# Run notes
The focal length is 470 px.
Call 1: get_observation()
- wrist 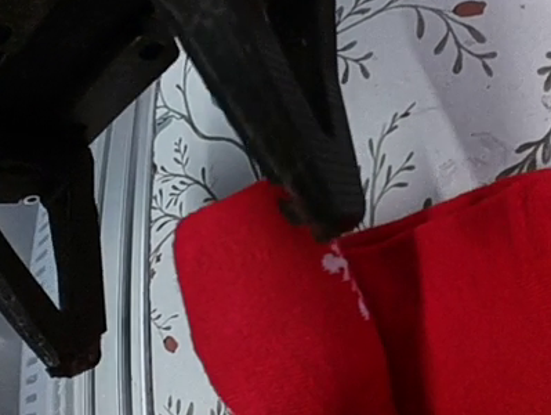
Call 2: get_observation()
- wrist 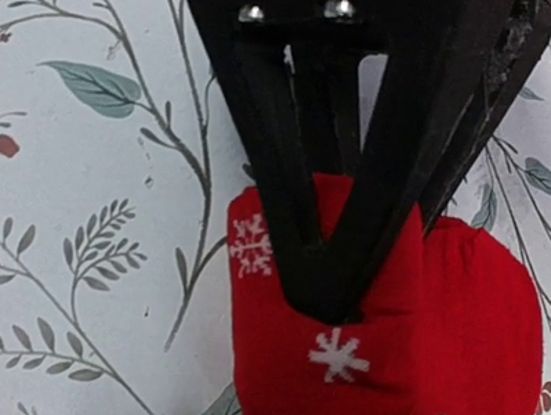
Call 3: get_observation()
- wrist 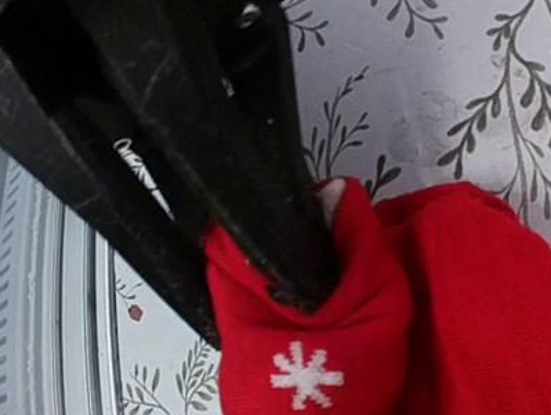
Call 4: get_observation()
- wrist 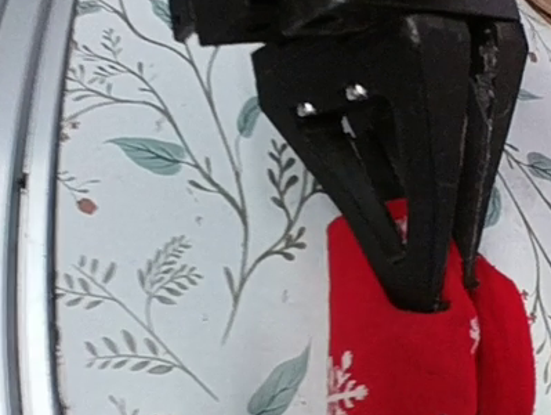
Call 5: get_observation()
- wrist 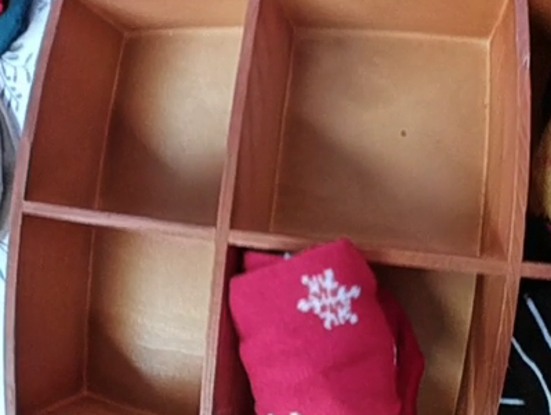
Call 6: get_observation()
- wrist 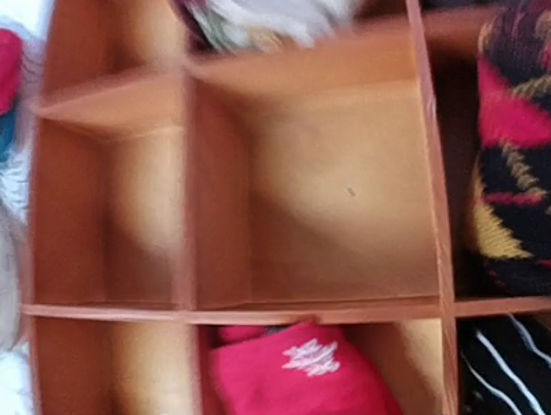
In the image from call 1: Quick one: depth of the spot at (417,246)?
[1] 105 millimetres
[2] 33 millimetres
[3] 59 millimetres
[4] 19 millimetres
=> [1] 105 millimetres
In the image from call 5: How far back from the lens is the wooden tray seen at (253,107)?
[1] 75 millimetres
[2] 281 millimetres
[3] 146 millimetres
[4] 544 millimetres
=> [3] 146 millimetres
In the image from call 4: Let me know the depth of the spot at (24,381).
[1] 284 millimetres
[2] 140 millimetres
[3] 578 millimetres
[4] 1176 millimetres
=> [2] 140 millimetres
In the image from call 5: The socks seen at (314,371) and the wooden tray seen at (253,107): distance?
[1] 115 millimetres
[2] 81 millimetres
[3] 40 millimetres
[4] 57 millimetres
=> [2] 81 millimetres
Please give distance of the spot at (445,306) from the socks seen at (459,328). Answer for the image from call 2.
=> 8 millimetres.
